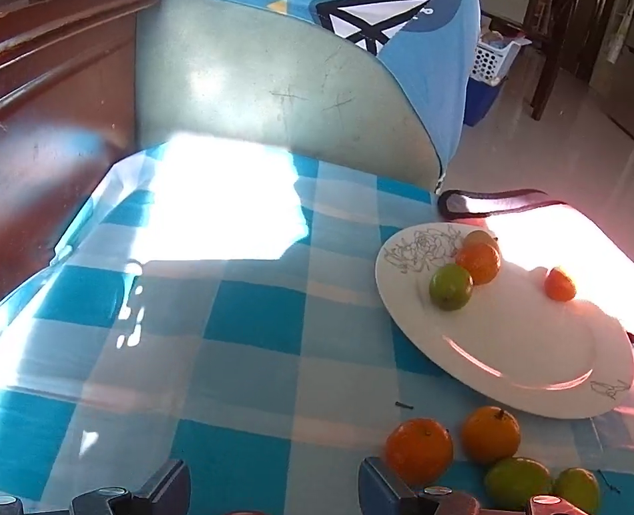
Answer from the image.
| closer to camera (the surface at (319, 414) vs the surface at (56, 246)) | surface at (319, 414) |
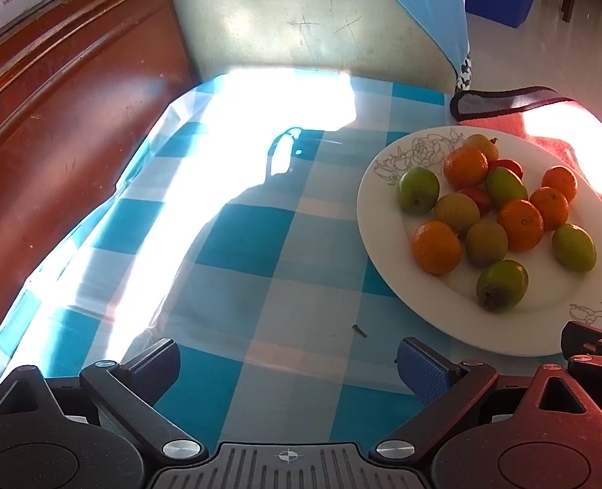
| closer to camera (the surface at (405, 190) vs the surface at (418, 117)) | surface at (405, 190) |
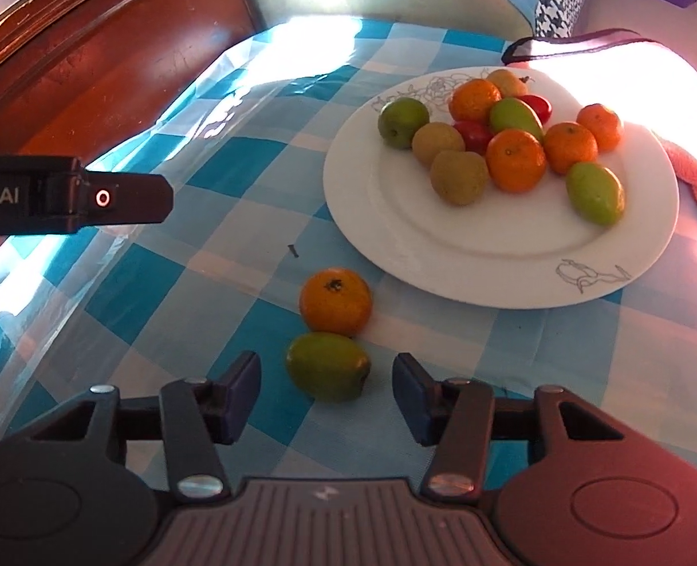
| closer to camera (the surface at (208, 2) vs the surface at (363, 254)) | surface at (363, 254) |
